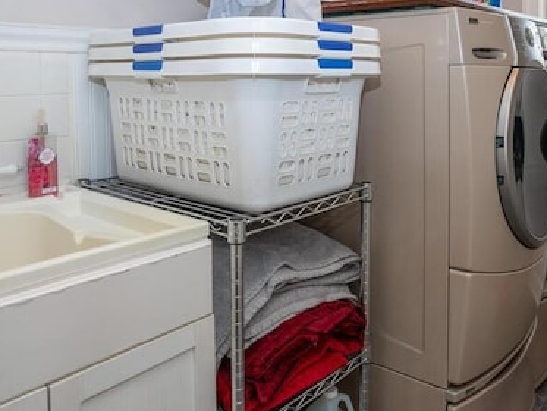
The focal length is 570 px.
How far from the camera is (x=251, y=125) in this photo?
1.15 m

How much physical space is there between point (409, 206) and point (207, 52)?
2.48ft

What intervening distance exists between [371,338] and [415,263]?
0.30 meters

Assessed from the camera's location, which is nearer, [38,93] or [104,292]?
[104,292]

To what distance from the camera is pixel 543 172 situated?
1771mm

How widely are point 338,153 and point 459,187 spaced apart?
0.36 m

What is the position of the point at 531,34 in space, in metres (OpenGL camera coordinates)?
(0.83, 0.55, -1.74)

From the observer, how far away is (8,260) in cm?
138

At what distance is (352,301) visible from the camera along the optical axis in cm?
154

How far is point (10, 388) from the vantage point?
2.96 ft

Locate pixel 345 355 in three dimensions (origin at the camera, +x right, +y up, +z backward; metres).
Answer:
(0.19, -0.38, -1.49)

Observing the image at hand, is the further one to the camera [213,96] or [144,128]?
[144,128]

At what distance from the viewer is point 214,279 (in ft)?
4.68

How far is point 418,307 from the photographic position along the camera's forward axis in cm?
161

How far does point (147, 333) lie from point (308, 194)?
465 millimetres

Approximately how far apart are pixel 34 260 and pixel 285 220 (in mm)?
597

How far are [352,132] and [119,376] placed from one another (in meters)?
0.74

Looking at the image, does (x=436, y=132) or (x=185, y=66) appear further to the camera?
(x=436, y=132)

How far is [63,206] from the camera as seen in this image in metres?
1.42

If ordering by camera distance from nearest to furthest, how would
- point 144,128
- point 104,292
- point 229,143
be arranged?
point 104,292 < point 229,143 < point 144,128

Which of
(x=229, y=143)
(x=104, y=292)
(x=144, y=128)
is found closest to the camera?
(x=104, y=292)

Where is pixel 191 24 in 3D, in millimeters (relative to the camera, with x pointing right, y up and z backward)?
(-168, 373, -1169)

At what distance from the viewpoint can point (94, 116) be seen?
1615 mm
